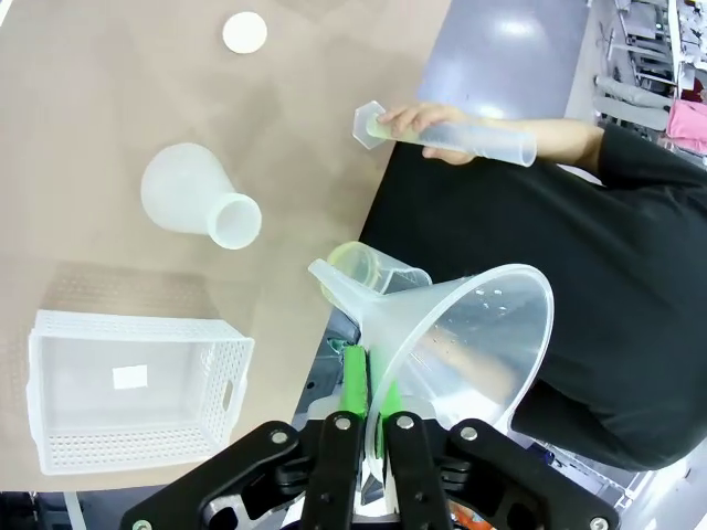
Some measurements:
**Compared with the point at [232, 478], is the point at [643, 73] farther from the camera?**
yes

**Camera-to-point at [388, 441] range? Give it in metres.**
Approximately 0.094 meters.

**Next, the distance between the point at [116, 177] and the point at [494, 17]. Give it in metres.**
Looks like 2.654 meters.

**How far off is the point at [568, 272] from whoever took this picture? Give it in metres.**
Its depth is about 0.469 meters.

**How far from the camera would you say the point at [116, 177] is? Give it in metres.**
Around 0.383 meters.

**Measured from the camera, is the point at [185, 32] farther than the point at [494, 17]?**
no

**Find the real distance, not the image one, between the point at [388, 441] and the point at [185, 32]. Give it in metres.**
approx 0.459 meters

